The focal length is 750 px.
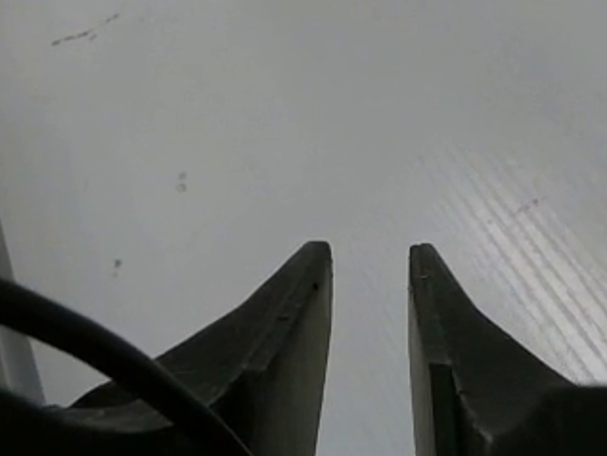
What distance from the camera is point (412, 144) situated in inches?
10.43

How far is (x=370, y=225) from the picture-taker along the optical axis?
260 mm

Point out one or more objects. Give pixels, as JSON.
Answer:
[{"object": "cable", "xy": [56, 320]}]

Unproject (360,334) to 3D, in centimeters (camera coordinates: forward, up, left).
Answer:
(24.5, -3.4, -1.9)

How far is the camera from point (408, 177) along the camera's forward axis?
26.0cm

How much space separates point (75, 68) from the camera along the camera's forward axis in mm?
373

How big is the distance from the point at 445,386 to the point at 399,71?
0.22 meters

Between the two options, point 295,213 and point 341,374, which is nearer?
point 341,374

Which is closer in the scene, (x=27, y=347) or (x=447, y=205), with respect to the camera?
(x=447, y=205)

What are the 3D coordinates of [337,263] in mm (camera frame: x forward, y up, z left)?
(260, -12, -12)

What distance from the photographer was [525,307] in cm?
22.3

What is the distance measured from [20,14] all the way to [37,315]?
0.40m

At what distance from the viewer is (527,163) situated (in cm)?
24.1

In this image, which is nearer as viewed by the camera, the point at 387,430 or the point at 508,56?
the point at 387,430

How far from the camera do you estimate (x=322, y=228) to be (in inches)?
10.59

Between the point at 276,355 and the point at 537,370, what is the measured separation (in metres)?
0.03

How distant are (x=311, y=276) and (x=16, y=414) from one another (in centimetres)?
8.6

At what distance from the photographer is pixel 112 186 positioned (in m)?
0.33
